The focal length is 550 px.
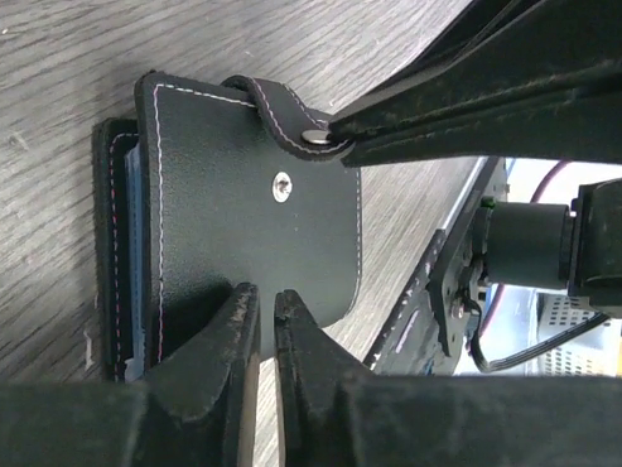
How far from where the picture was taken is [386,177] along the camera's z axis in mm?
278

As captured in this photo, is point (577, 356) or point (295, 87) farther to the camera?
point (577, 356)

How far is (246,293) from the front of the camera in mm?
137

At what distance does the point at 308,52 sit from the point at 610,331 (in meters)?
0.698

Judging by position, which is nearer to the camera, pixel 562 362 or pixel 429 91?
pixel 429 91

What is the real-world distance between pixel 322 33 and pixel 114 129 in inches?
4.49

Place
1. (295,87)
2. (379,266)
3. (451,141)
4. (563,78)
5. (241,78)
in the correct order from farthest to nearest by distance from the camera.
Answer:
(379,266) → (295,87) → (241,78) → (451,141) → (563,78)

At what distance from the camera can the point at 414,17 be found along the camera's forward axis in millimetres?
298

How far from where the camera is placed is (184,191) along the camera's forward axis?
126 millimetres

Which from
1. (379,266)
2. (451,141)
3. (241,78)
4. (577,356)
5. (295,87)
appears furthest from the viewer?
(577,356)

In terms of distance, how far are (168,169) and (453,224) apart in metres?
0.304

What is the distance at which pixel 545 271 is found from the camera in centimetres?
38.7

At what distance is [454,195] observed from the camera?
1.293 ft

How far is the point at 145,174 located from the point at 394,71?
19.0 cm

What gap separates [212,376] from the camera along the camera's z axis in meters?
0.084

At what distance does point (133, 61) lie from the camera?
0.425ft

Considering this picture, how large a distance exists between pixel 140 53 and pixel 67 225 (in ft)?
0.153

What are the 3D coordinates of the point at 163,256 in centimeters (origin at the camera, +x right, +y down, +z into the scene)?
(-3.3, 0.5, 12.1)

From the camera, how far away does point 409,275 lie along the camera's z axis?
1.048 ft

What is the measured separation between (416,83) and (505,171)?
394 mm

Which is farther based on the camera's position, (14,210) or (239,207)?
(239,207)

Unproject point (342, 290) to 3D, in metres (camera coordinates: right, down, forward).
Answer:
(0.011, 0.020, 0.197)

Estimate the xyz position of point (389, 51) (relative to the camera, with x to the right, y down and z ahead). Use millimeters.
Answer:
(38, -90, 271)
